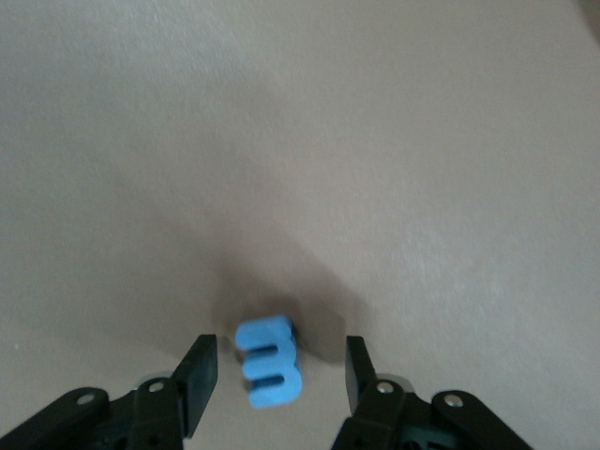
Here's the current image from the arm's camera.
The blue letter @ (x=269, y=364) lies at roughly fifteen centimetres from the camera.
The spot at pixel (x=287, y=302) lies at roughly sixteen centimetres from the camera.
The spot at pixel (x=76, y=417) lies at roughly ten centimetres from the camera.
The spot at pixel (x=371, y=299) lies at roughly sixteen centimetres from the camera.
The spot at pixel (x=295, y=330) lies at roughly sixteen centimetres from the camera.
